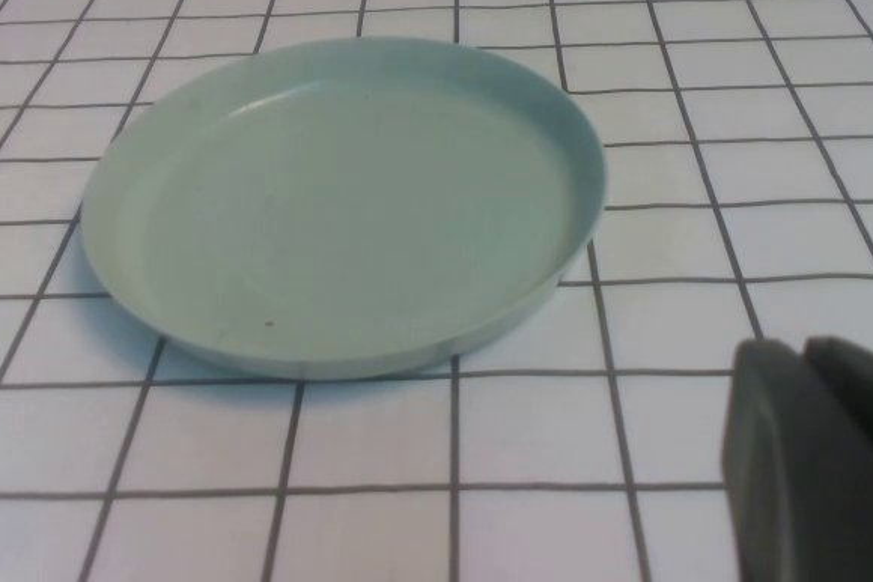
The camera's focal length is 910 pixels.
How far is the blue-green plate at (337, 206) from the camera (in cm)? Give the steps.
Actual size: about 18.7 cm
Edges: (84, 239), (606, 178)
Size in pixels = sqrt((606 - 84)^2 + (239 - 178)^2) = 526 px
Distance = focal length * actual size / size in pixels = 910 * 18.7 / 526 = 32.4 cm
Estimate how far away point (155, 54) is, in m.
0.467
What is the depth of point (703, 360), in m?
0.290
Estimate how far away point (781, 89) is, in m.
0.410
